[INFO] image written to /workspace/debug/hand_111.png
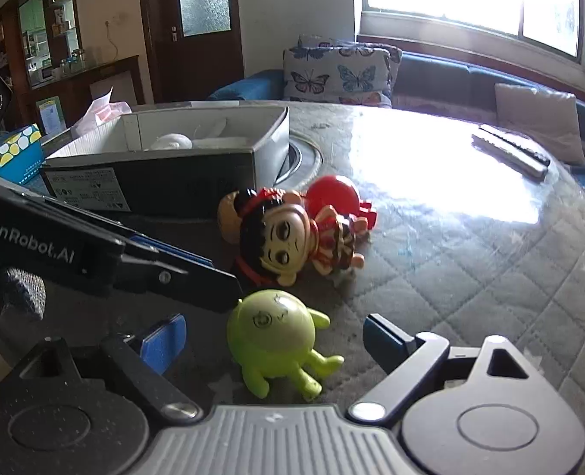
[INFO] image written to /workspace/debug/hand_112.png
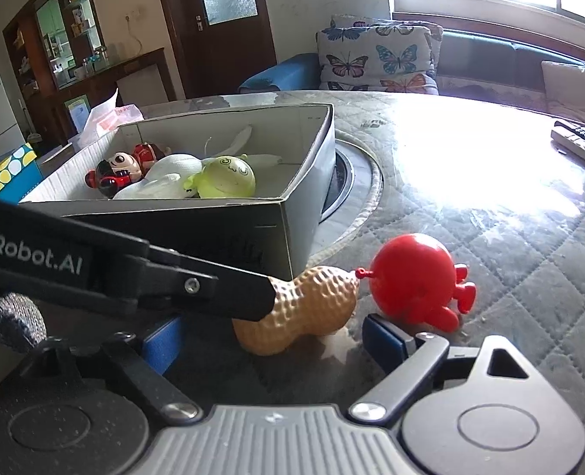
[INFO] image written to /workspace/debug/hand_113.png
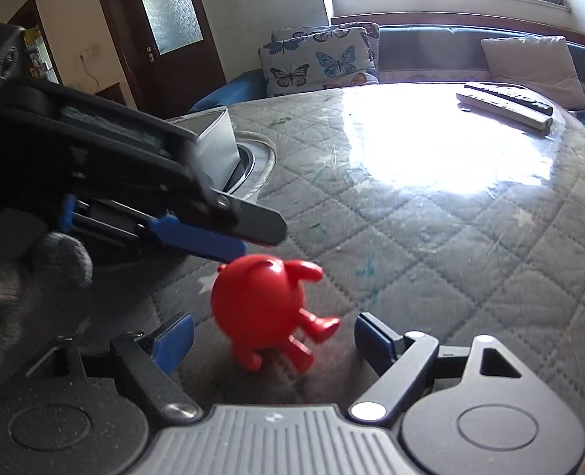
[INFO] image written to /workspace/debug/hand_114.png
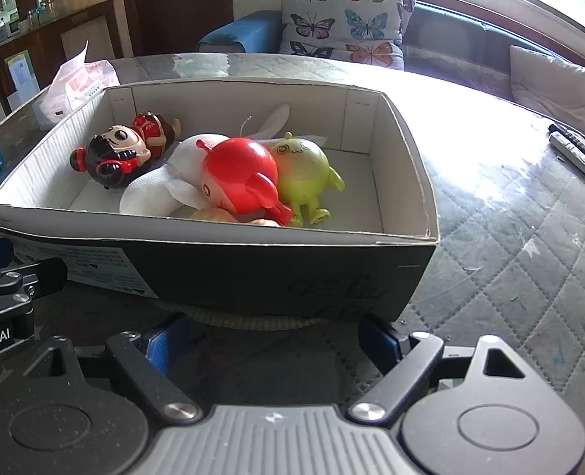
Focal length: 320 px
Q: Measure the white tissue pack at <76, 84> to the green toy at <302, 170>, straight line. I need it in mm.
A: Roughly 365 mm.
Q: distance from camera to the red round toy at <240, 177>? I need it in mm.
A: It's roughly 177 mm from the lens.
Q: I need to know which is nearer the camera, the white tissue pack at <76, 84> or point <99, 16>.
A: That would be the white tissue pack at <76, 84>.
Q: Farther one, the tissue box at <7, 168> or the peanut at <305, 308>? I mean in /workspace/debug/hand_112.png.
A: The tissue box is more distant.
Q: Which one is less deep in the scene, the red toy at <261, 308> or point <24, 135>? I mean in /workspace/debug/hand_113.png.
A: I'd say point <24, 135>.
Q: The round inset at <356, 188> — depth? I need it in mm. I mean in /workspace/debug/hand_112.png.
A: About 294 mm from the camera.
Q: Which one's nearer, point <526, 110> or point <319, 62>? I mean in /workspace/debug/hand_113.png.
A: The closer one is point <526, 110>.
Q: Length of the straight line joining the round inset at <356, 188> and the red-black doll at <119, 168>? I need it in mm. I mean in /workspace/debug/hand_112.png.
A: ~241 mm
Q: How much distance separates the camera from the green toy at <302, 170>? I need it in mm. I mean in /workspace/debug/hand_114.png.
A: Its depth is about 206 mm.
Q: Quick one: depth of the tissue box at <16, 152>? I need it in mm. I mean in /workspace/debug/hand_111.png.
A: The depth is 390 mm.
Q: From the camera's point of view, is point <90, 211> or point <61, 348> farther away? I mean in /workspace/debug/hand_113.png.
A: Point <90, 211> is further away.
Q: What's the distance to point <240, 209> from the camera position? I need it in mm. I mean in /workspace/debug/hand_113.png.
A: I'd estimate 147 mm.
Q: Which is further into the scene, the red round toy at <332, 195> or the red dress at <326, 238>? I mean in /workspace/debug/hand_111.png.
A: Farther: the red round toy
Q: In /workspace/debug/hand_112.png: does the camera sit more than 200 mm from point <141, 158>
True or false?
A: true
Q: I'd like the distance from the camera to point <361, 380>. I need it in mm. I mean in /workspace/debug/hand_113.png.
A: Depth: 147 mm.
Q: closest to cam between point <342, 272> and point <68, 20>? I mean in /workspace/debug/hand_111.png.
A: The nearer one is point <342, 272>.
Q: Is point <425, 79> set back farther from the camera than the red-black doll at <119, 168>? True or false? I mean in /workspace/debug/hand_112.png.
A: true
